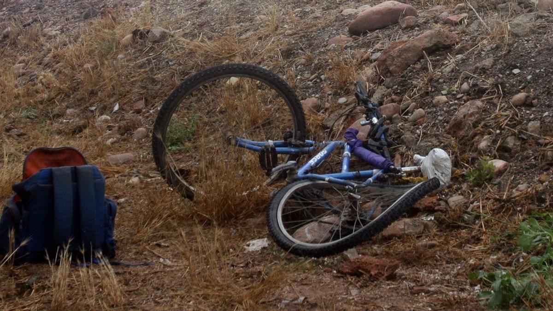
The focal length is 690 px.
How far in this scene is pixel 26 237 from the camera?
3.20 metres

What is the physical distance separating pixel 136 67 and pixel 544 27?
3609 mm

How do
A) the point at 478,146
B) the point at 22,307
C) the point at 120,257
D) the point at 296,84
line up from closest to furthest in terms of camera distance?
the point at 22,307 < the point at 120,257 < the point at 478,146 < the point at 296,84

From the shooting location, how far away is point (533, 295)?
2518 mm

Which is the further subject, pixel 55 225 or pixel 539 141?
pixel 539 141

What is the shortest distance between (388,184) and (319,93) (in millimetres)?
1710

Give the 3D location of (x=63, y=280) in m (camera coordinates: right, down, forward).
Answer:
(-0.87, 0.52, 2.85)

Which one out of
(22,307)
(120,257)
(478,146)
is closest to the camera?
(22,307)

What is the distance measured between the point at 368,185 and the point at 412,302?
1012 millimetres

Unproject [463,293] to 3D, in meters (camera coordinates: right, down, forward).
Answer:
(0.76, 0.56, 2.80)

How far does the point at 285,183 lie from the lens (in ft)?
13.3

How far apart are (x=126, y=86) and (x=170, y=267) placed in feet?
11.0

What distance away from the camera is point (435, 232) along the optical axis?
3438 millimetres

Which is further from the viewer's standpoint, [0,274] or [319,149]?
[319,149]

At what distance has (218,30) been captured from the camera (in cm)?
682

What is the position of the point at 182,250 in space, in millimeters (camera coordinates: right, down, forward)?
(-449, 452, 3303)

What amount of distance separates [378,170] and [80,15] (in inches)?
223

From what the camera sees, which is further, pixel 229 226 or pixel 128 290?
pixel 229 226

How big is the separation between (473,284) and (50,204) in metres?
1.93

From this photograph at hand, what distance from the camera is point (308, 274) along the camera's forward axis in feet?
10.3

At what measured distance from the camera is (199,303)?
2855mm

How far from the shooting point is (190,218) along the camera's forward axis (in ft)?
12.6

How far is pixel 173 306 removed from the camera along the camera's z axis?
2.88 m
